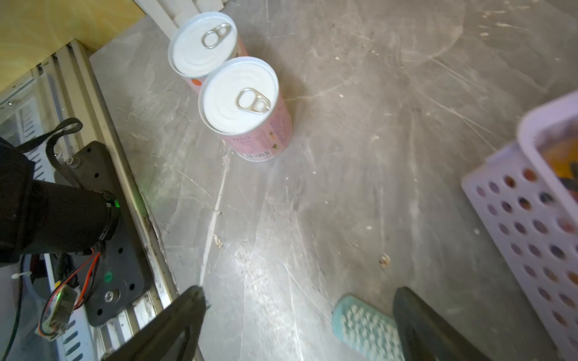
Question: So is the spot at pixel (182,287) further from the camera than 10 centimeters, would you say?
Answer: Yes.

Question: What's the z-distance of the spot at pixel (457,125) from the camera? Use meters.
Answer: About 0.203 meters from the camera.

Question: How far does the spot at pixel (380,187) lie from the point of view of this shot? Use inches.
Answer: The depth is 7.9 inches.

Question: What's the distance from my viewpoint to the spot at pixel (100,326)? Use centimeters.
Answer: The spot at pixel (100,326) sits about 21.3 centimeters away.

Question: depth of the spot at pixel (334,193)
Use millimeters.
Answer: I'd say 208 millimeters.

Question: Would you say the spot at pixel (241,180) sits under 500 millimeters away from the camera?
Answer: Yes.

